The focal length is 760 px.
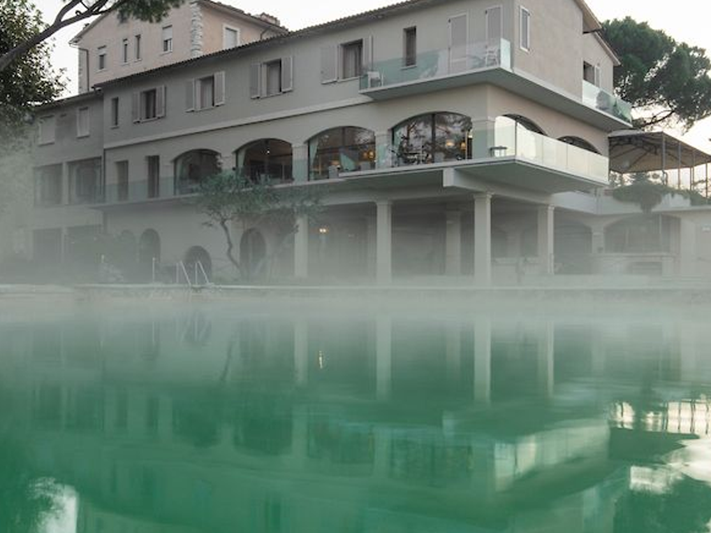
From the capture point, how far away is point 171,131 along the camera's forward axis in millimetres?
34004

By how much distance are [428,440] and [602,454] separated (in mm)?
978

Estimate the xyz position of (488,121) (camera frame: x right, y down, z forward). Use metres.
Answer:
(4.28, -4.69, 24.59)

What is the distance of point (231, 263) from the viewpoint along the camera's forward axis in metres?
30.2

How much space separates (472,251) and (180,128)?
13.9 m

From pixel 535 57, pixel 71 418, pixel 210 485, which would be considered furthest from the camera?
pixel 535 57

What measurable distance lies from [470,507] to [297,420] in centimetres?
214

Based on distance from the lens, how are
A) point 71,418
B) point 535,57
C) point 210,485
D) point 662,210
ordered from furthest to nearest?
point 662,210 > point 535,57 > point 71,418 > point 210,485

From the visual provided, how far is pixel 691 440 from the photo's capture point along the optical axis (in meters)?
4.44

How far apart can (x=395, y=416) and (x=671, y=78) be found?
39.6m

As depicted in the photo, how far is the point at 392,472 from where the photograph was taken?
3760mm

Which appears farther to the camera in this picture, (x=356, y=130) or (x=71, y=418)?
(x=356, y=130)

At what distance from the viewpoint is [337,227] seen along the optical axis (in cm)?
3161

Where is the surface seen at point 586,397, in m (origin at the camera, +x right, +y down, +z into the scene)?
(1.82, 1.03, 6.01)

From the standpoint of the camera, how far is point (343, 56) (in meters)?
28.6

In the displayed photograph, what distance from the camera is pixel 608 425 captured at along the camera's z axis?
4913 millimetres

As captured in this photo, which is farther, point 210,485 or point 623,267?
point 623,267

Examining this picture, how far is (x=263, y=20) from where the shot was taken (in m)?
38.1

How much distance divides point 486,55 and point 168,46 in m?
19.0

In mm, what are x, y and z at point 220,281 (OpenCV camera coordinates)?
(-5033, 545, 28444)

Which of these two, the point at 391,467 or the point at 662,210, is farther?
the point at 662,210

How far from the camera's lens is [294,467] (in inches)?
153

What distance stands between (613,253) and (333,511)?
29886 mm
